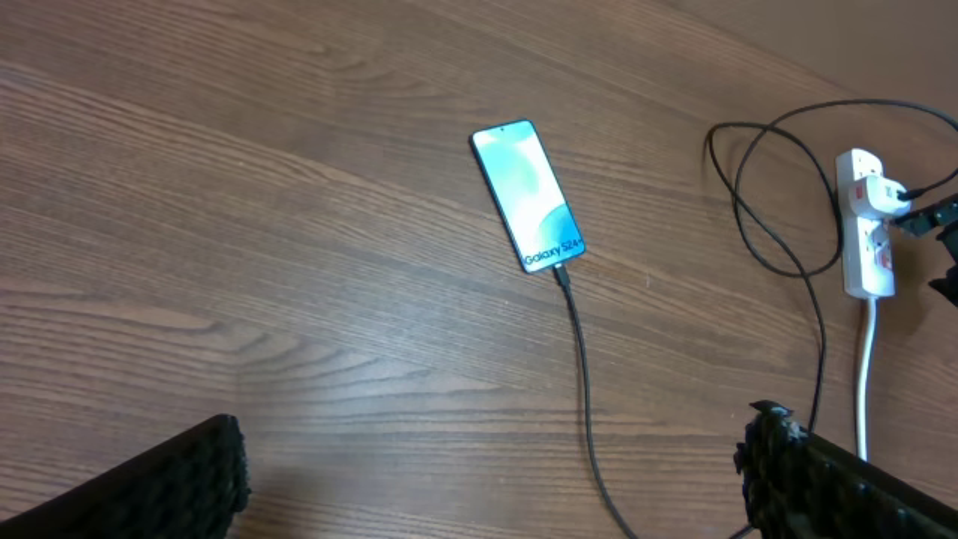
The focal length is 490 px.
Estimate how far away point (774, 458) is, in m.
0.09
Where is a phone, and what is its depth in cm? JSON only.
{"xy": [506, 147], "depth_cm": 50.5}
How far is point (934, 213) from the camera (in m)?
0.56
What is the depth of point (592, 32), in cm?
59.0
